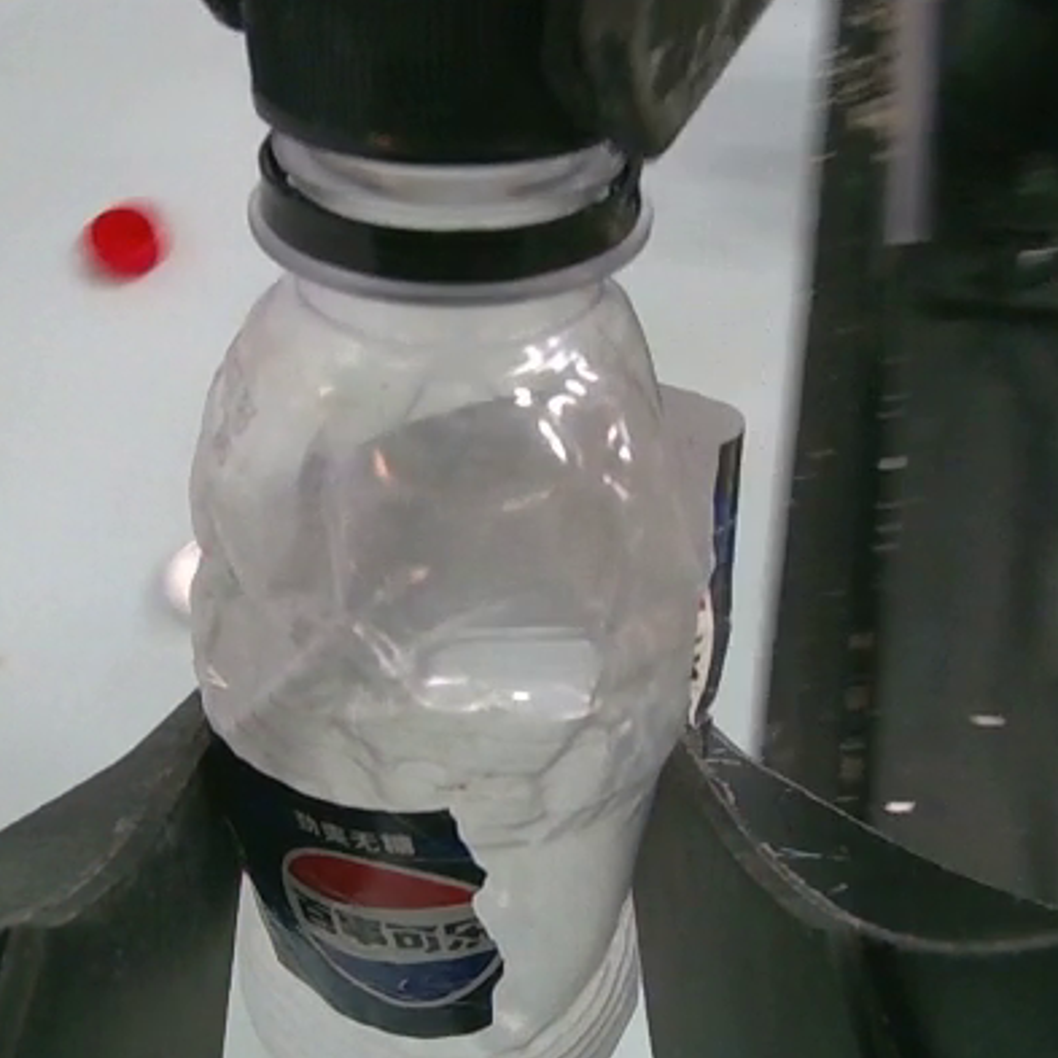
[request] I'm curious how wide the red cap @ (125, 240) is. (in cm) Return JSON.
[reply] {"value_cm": 3.2}
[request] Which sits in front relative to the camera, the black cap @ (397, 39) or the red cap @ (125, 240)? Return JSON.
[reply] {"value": "black cap"}
